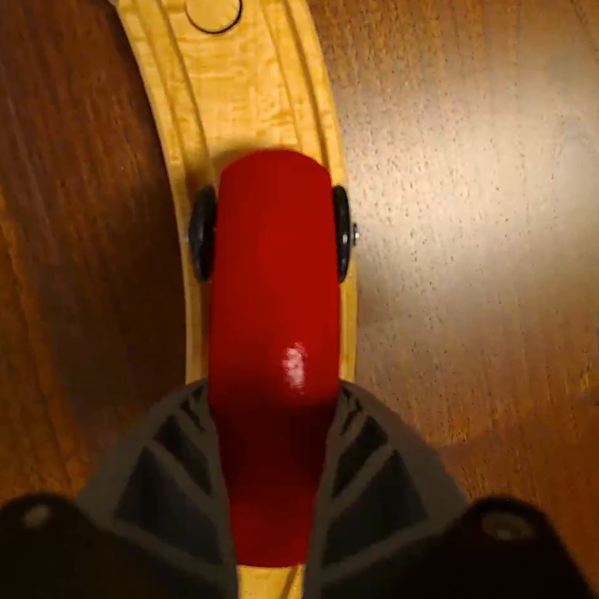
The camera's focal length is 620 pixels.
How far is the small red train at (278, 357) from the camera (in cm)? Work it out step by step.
Actual size ≈ 2.4 cm
Edge pixels: (208, 365), (339, 351)
Size in the image = sqrt((339 - 208)^2 + (365 - 351)^2) = 132 px
Distance from the camera = focal length * actual size / size in the image = 620 * 2.4 / 132 = 11.3 cm
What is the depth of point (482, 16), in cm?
15.0
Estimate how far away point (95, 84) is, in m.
0.14
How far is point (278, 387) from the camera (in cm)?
10.7
